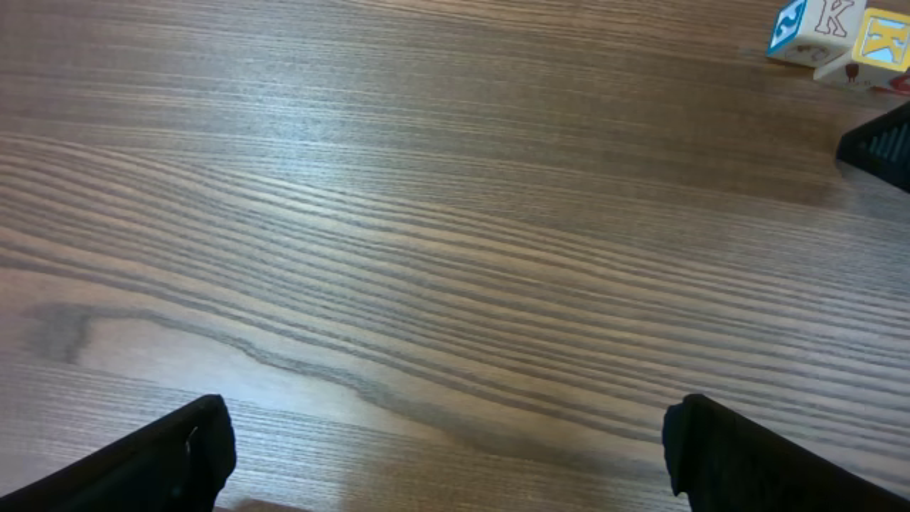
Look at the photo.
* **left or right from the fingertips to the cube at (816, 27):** right
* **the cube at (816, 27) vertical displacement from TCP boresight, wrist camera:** 75 millimeters up
